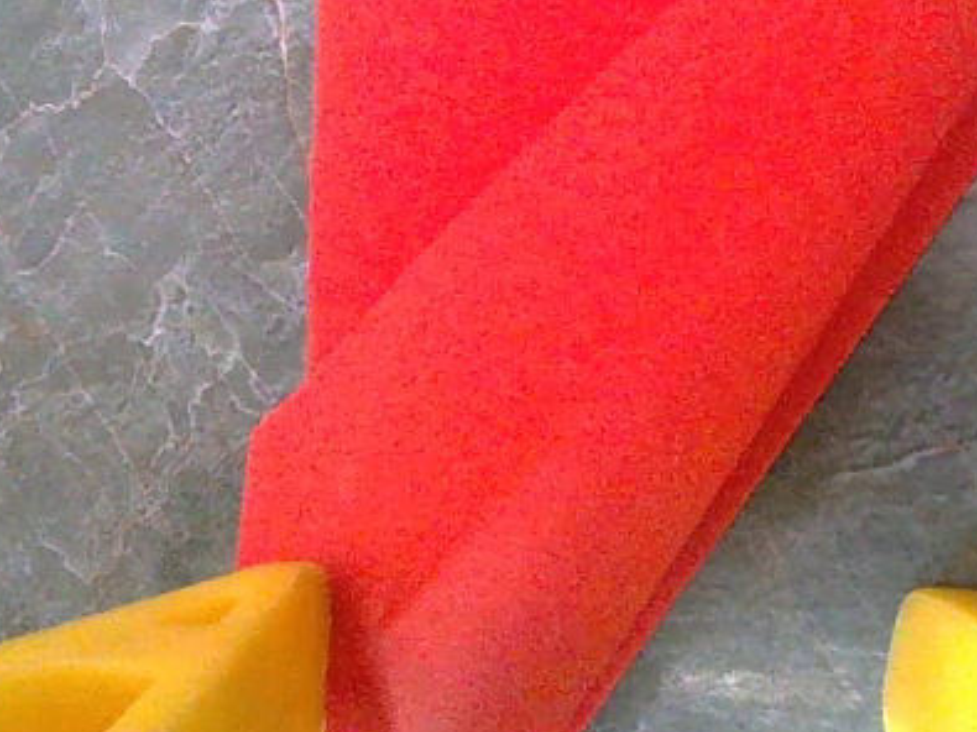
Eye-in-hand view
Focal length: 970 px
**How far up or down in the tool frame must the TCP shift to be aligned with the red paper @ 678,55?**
up 51 millimeters

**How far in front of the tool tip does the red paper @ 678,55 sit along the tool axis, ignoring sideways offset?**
12 millimeters

